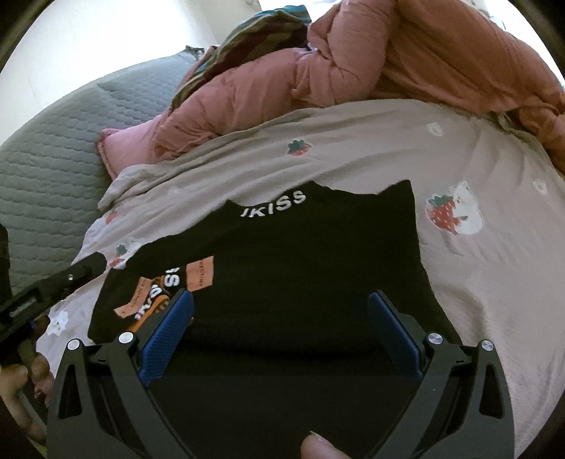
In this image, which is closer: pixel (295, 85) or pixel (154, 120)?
Pixel (295, 85) is in front.
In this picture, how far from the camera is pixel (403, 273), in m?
Roughly 0.166 m from the viewpoint.
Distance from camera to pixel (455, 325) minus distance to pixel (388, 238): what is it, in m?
Around -0.065 m, I think.
